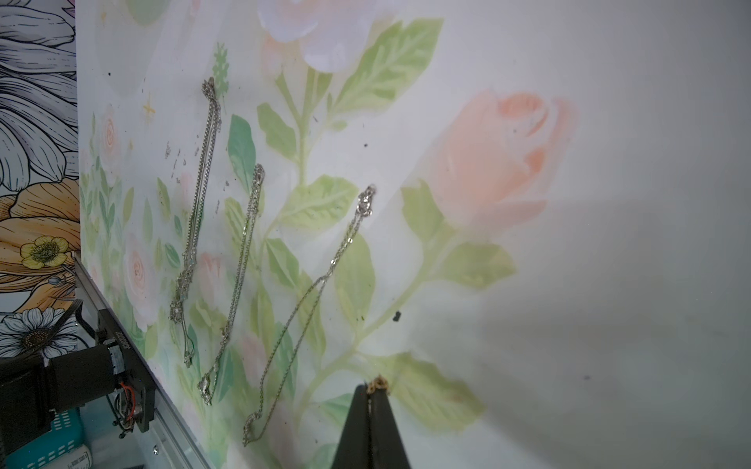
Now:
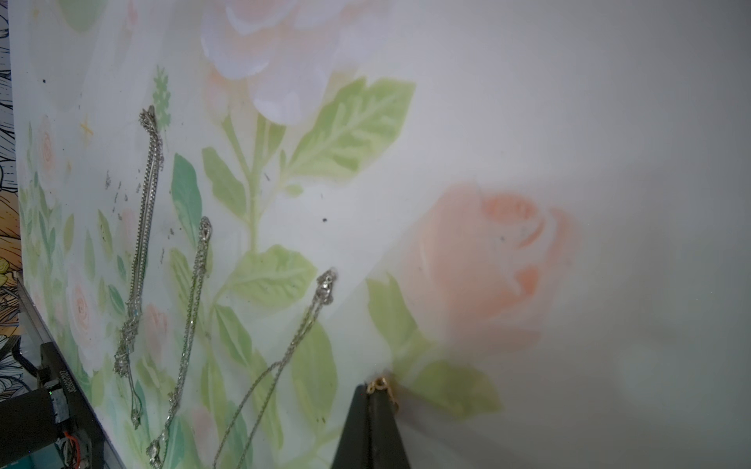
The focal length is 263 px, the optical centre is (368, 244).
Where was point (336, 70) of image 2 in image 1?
[376, 19]
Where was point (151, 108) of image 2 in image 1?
[211, 79]
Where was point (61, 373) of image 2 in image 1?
[117, 334]
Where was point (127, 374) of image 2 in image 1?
[181, 320]
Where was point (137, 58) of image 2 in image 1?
[199, 39]
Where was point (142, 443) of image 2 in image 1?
[193, 381]
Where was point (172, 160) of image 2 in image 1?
[229, 120]
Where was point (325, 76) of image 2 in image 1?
[367, 26]
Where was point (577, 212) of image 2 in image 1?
[574, 97]
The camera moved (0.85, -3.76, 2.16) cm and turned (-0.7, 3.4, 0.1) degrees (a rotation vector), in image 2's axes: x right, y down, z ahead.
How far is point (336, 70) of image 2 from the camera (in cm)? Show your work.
Same point in image 1: (376, 19)
Lens distortion: small, but non-square pixels can throw off triangulation
Depth by eye ≈ 9.8 cm
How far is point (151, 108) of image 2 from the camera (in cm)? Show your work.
Same point in image 1: (211, 79)
Lens distortion: small, but non-square pixels can throw off triangulation
Depth by eye ≈ 17.1 cm
